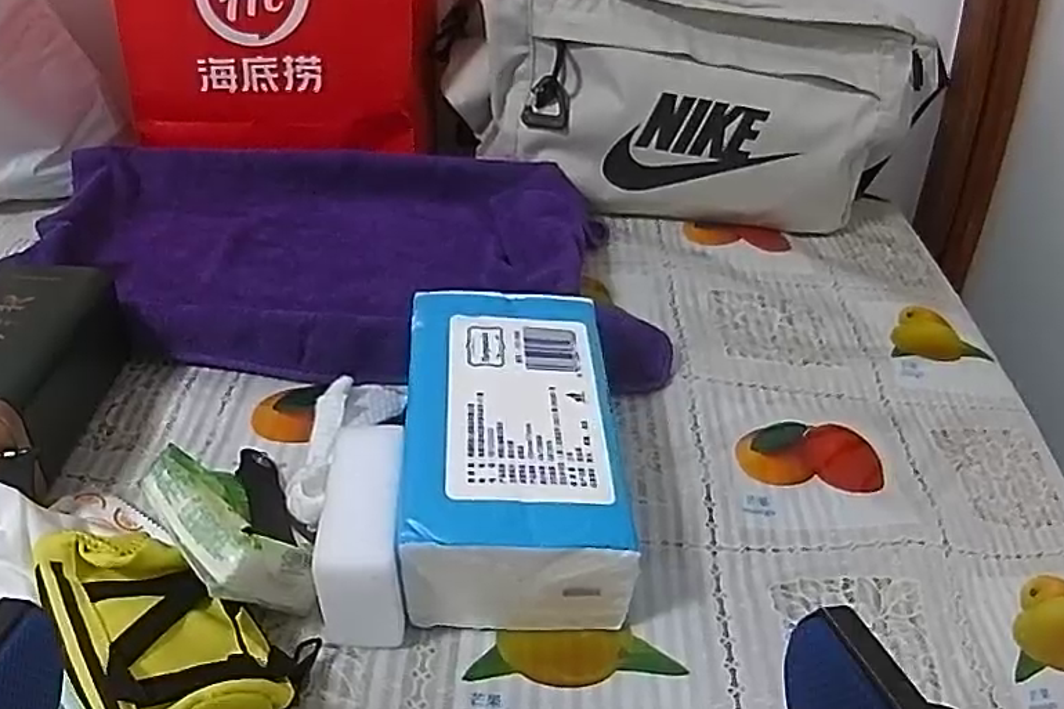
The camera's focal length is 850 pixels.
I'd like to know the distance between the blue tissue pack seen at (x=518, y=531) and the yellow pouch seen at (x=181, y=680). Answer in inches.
About 5.2 inches.
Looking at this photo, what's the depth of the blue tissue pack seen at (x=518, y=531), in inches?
About 11.8 inches.
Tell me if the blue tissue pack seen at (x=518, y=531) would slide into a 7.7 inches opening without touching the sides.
Yes.
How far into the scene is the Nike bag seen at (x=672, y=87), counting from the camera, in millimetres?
About 551 millimetres.
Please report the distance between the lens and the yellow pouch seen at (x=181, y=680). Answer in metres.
About 0.272 metres.
